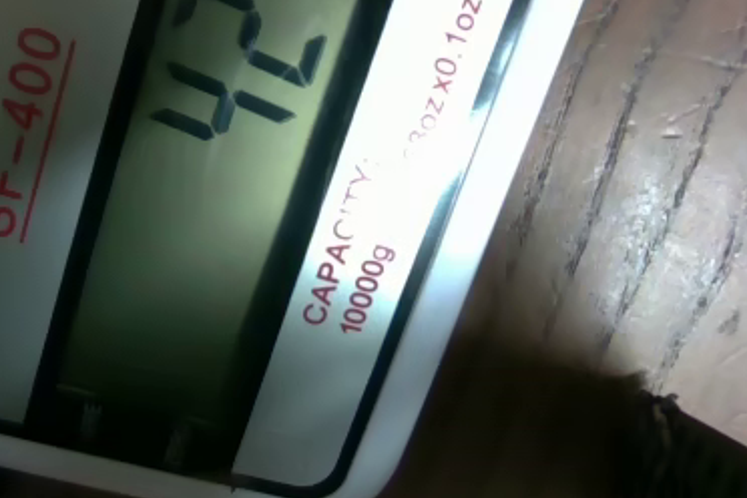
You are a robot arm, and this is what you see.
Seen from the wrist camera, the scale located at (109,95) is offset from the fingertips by 2.1 cm to the left.
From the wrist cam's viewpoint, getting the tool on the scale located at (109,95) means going up.
